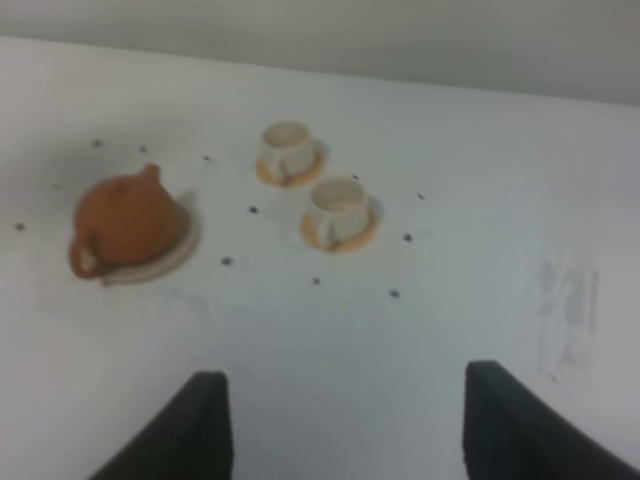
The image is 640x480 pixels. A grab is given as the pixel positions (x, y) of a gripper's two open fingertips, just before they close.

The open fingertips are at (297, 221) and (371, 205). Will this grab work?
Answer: Yes

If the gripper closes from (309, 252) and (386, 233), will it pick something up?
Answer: No

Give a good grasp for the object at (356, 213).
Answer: [[302, 209], [371, 228]]

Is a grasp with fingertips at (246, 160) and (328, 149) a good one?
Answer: Yes

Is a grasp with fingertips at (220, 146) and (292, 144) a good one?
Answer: No

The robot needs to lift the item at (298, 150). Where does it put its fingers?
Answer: [[253, 161], [324, 154]]

